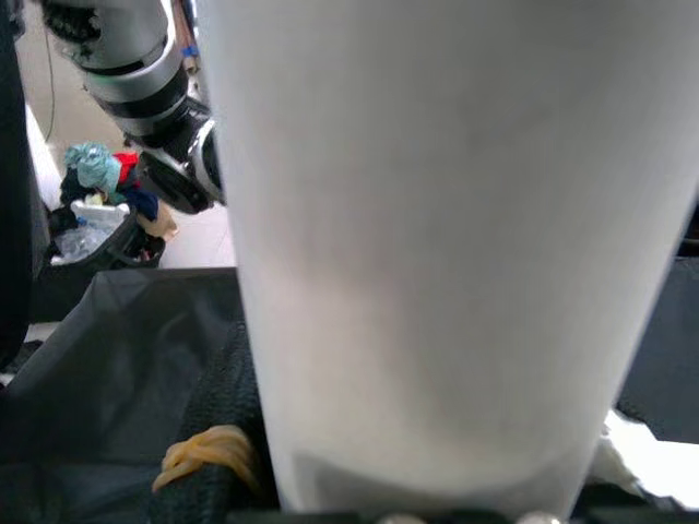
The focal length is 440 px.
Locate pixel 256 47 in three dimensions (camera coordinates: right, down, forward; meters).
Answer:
(-0.009, -0.021, 0.043)

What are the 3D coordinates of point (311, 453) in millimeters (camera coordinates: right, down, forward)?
(-5, 28, 63)

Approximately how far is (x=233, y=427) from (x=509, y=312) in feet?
0.15

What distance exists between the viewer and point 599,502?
2.56 inches

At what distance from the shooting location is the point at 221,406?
6.9cm

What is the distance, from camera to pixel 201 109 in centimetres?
33.5

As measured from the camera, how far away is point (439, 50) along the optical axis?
0.121 ft

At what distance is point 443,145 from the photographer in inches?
1.58

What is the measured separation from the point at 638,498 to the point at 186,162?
1.113 ft

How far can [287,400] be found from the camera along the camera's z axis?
0.202ft

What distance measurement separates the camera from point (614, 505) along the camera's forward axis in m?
0.06

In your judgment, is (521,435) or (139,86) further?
(139,86)

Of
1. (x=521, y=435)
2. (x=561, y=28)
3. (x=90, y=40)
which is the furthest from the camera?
(x=90, y=40)

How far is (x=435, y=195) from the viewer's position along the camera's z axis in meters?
0.04

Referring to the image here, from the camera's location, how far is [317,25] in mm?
39

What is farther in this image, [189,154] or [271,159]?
[189,154]

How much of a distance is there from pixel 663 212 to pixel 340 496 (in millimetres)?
56

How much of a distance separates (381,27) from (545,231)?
0.079 ft

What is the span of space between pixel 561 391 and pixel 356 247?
0.03 meters

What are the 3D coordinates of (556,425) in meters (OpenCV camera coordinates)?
(0.027, 0.022, 0.057)

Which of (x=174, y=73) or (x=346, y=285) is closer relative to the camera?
(x=346, y=285)

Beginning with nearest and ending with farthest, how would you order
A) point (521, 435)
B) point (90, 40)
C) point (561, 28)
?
point (561, 28) → point (521, 435) → point (90, 40)

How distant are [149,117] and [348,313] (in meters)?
0.32
